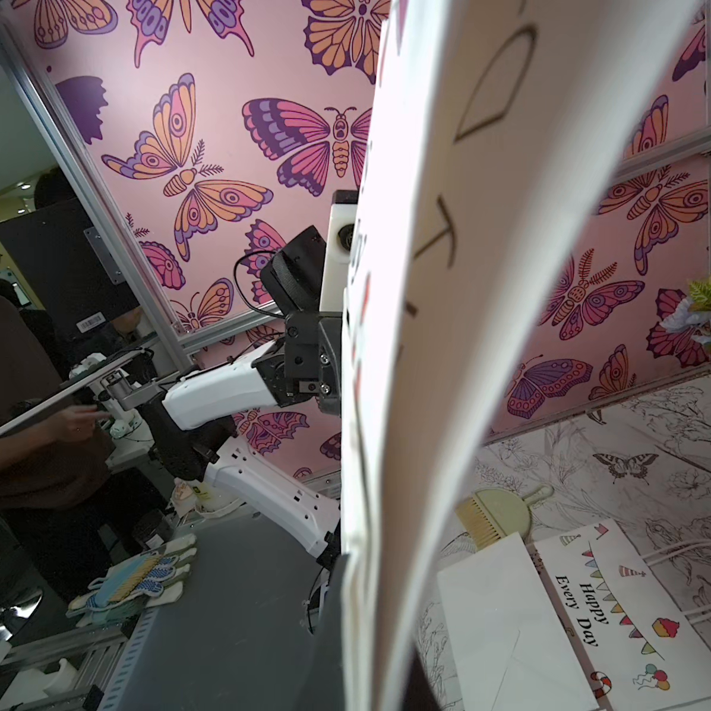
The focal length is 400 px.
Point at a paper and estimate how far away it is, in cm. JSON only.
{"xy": [519, 666], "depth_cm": 46.7}
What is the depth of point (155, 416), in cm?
53.9
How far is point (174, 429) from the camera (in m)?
0.541
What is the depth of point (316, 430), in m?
0.898
